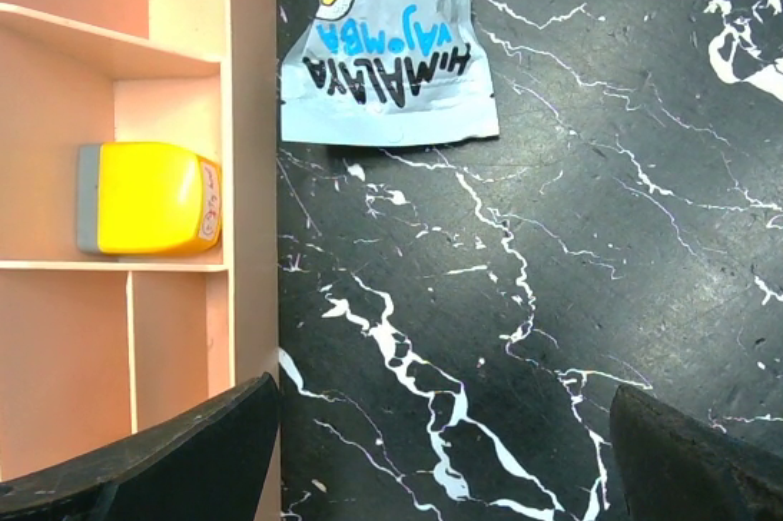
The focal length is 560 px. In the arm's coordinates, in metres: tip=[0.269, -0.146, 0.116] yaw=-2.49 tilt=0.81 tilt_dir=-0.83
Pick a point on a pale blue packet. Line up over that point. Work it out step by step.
Pale blue packet: pixel (387, 70)
Spot straight below the gripper: (467, 352)
Offset right in the image ≈ -0.032 m
Offset up in the image ≈ 0.118 m
Image right, in the arm's axes = (cos(yaw), sin(yaw)) = (cos(-2.49), sin(-2.49)) = (-0.795, -0.606)
Image up, in the arm's axes = (-sin(yaw), cos(yaw)) = (0.606, -0.795)
Move = offset right × image right + offset up × image up = -0.032 × (-0.795, -0.606) + 0.118 × (0.606, -0.795) = (0.097, -0.074) m
Target = tip + move = (0.269, -0.146) + (0.097, -0.074) = (0.366, -0.220) m
Distance to move = √(0.097² + (-0.074)²) = 0.122 m
Lined up before the move (within 0.02 m)? 0.122 ≥ 0.02, so no
